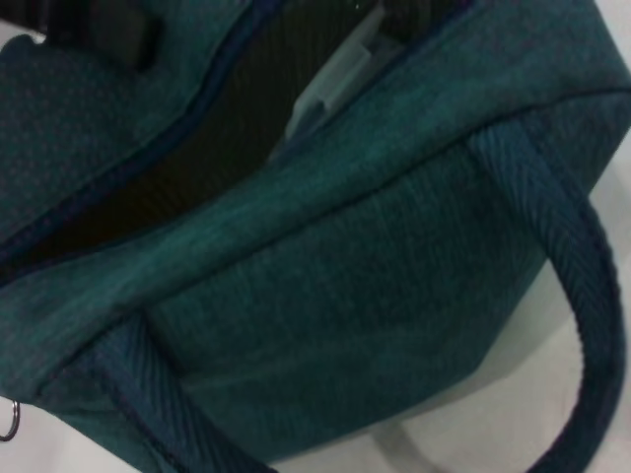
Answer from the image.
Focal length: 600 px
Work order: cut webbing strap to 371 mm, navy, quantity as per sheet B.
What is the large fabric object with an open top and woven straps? It is a soft fabric bag with handles.
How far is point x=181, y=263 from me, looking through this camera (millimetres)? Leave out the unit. 154
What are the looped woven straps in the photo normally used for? Carrying by hand
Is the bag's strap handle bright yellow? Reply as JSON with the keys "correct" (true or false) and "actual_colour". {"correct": false, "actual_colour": "dark blue"}
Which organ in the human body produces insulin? The pancreas
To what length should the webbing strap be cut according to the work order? The webbing strap should be cut to 371 mm.
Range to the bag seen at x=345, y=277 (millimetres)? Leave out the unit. 161
